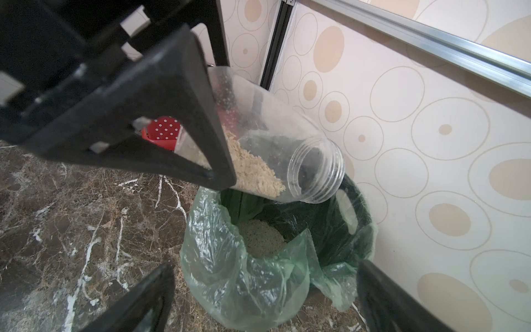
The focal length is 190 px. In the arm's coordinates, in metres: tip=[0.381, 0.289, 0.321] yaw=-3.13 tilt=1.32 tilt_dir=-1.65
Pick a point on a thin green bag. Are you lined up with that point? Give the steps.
Thin green bag: at (251, 292)
Going straight down, the gripper lands at: (240, 303)
Error right in the image ≈ 0.006 m
Error up in the image ≈ 0.006 m
Image right, in the arm's axes = (cos(yaw), sin(yaw)) = (cos(-3.13), sin(-3.13)) = (-1.000, -0.012)
Image up, in the arm's axes = (-sin(yaw), cos(yaw)) = (0.012, -1.000)
Move = error right · image right + error up · image up = 0.006 · (-1.000, -0.012) + 0.006 · (0.012, -1.000) = (-0.006, -0.006) m
Target = tip + move = (0.381, 0.289) + (-0.006, -0.006) = (0.375, 0.283) m
Distance to move = √((-0.006)² + (-0.006)²) = 0.008 m
Lined up (within 0.02 m)? 0.008 < 0.02, so yes
